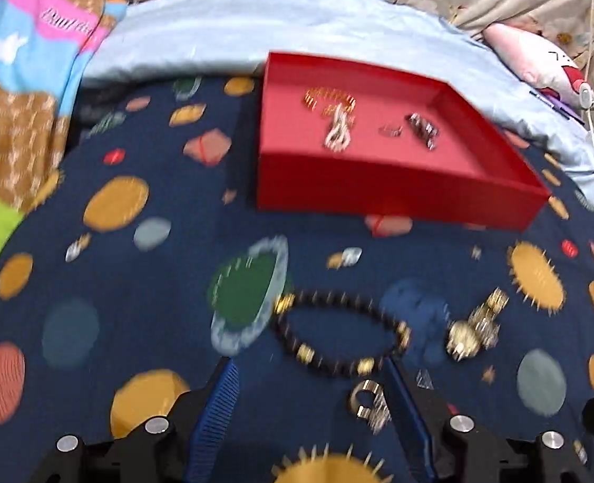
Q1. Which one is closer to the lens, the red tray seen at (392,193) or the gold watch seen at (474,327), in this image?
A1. the gold watch

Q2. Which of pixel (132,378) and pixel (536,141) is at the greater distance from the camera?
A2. pixel (536,141)

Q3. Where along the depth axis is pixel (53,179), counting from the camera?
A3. ~23.1 cm

